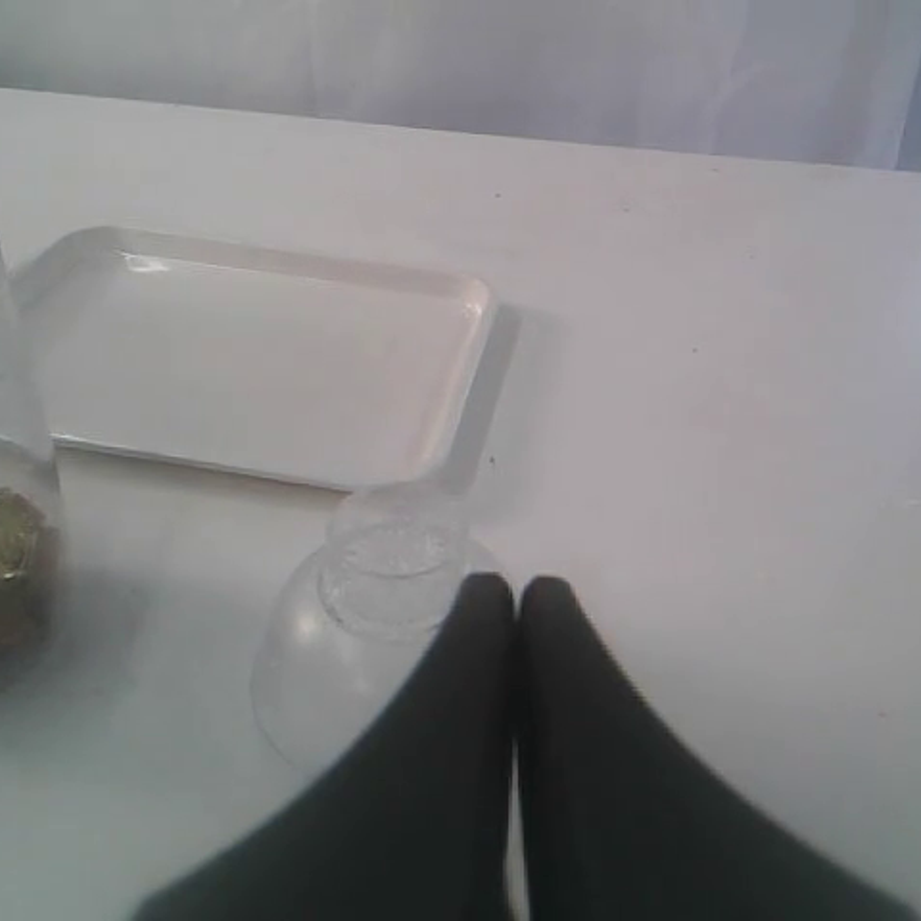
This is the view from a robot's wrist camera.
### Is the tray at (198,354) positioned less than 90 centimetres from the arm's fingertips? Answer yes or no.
Yes.

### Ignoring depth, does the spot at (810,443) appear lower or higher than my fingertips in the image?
Higher.

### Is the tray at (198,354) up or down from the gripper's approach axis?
Down.

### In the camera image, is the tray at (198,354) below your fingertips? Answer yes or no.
No.

